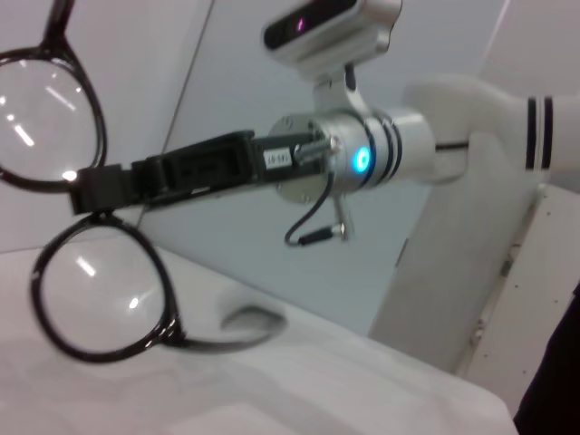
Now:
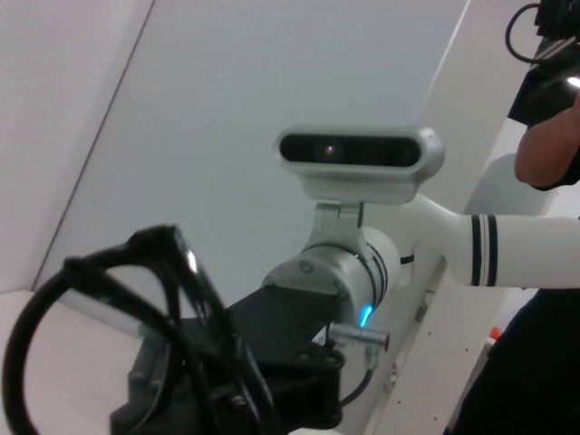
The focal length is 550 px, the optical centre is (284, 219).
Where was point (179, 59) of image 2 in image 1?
[251, 13]
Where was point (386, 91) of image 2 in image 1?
[453, 24]
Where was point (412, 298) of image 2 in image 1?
[497, 252]
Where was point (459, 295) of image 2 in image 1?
[548, 247]
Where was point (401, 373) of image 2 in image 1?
[487, 328]
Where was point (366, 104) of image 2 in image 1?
[433, 39]
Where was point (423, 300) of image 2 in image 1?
[509, 254]
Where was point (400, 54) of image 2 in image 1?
out of view
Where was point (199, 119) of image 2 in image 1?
[272, 69]
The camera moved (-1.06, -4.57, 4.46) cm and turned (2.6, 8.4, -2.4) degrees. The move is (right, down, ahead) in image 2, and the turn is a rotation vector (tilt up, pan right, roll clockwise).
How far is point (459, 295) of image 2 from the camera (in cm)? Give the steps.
In image 1: (548, 247)
Lens distortion: small
Corrected for the turn = (548, 247) rotated by (-2.6, -8.4, 2.4) degrees = (454, 279)
Shift in y = 279 - 295 = -16 px
Pixels from centre = 279 - 219 = 60 px
Depth = (focal length * move down - pixels from centre * move ahead) / shift = (550 * (-4.57) - 60 * 4.46) / (-16) = (-2513.5 - 267.6) / (-16) = -2781.1 / (-16) = 173.8 cm
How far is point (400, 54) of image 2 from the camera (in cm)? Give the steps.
In image 1: out of view, so can't triangulate
Depth by eye ≈ 70.1 cm
